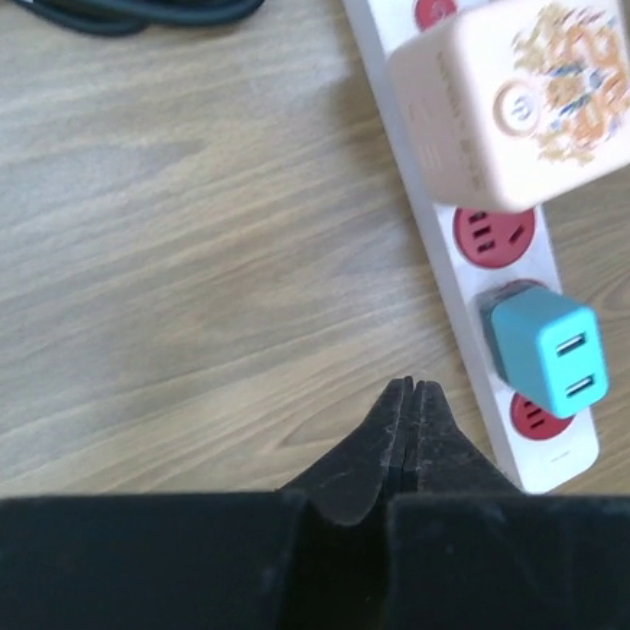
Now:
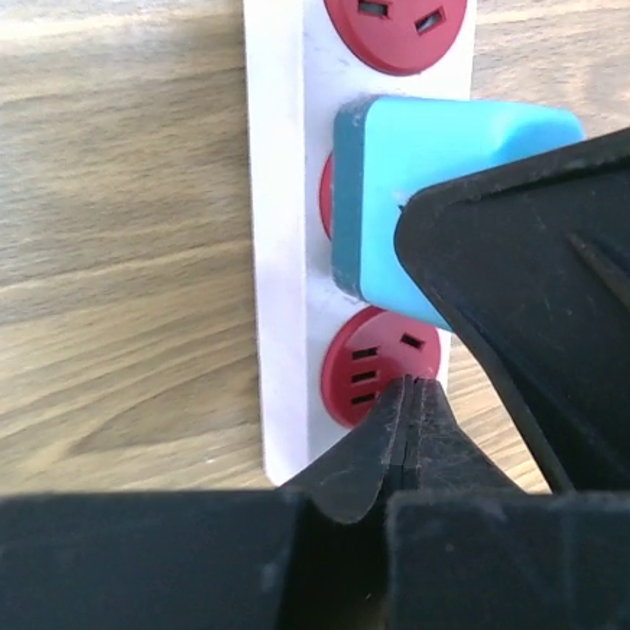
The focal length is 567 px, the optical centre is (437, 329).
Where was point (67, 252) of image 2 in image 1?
[271, 336]
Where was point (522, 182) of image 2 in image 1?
moved
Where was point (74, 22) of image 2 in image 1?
[268, 220]
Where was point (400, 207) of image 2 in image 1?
moved
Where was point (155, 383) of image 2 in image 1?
[320, 404]
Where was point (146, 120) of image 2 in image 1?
[305, 260]
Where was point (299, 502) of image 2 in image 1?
on the gripper
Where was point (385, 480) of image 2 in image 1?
on the gripper
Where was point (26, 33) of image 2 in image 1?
[248, 232]
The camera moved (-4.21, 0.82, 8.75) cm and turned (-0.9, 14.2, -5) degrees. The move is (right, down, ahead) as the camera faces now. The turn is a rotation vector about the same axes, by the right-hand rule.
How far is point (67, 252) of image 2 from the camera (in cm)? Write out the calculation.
Match in image 1: (271, 336)
Lens distortion: small
Without the rotation = (271, 336) rotated by (0.9, -14.2, 5) degrees = (103, 305)
Shift in y = 305 − 252 = 53 px
Pixels from centre = 305 − 329 = -24 px
Depth = (focal length × move down − pixels from centre × move ahead) / shift = (567 × 0.82 − (-24) × 8.75) / 53 = (464.94 − (-210)) / 53 = 674.94 / 53 = 12.7 cm
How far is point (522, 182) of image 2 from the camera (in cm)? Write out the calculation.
Match in image 1: it moved, so can't triangulate
Depth ≈ 7.7 cm
